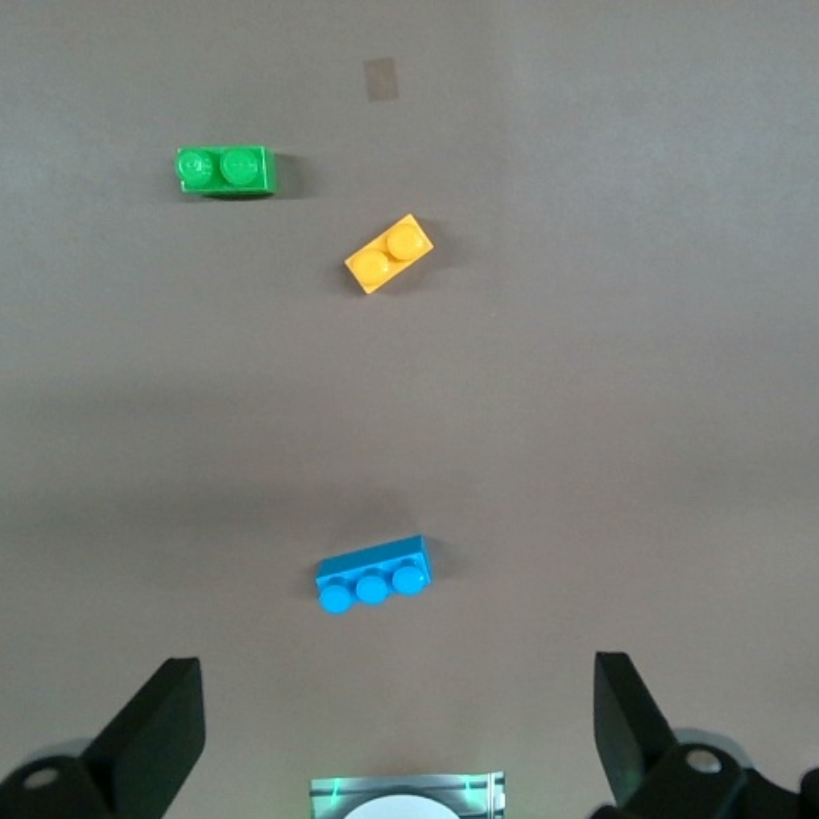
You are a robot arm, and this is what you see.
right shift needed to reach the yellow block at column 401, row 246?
no
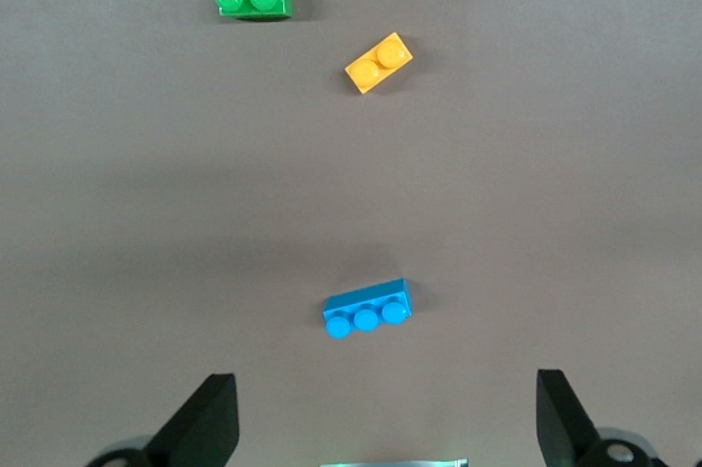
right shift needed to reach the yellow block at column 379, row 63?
no
